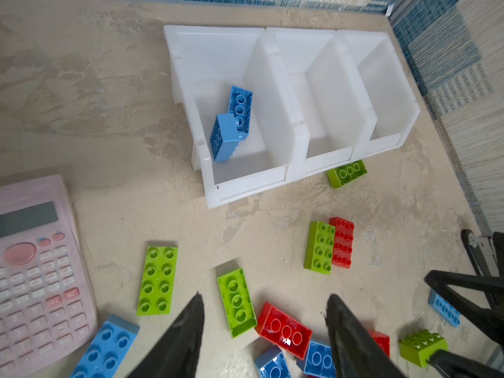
Image-space vertical direction of the blue lego near (101,360) relative to the pink calculator: up or down? Down.
If the gripper has to avoid the blue brick near (271,360), which way should it move vertically in the image, up or down? Up.
Would reaching the red lego near (279,328) require the gripper fingertips to move farther than 35 centimeters in a straight line? Nope.
Determine whether the pink calculator must move left or right to become horizontally centred in the image. Right.
Horizontally in the image, is the pink calculator on the left or the right of the blue brick near (271,360)? Left.
Which direction, right or left, gets the blue brick near (271,360) over to the blue lego near (101,360)? Left.
